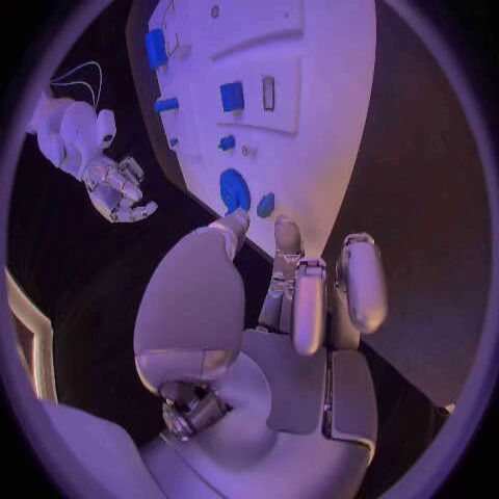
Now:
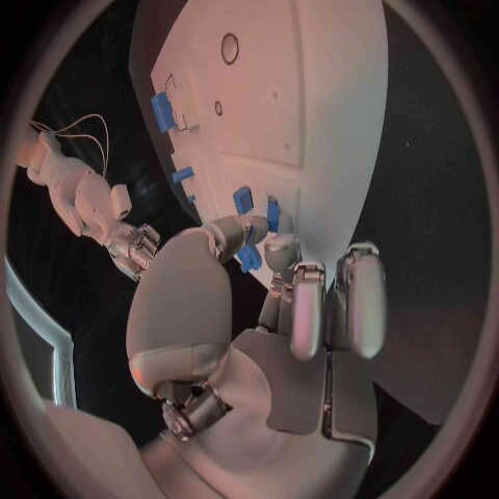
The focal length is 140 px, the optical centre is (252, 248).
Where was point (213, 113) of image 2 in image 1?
[209, 20]
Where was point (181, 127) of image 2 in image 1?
[172, 49]
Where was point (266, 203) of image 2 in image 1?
[259, 96]
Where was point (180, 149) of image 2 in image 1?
[167, 88]
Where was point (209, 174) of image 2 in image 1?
[195, 98]
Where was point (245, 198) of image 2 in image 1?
[234, 92]
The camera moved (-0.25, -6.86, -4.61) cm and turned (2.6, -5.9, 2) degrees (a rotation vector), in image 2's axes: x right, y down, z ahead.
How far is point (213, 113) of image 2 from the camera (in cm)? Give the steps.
Same point in image 1: (209, 20)
Lens distortion: too large to triangulate
Estimated depth ~ 12.4 cm
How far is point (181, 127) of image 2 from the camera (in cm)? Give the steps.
Same point in image 1: (172, 49)
Lens distortion: too large to triangulate
Estimated depth ~ 16.1 cm
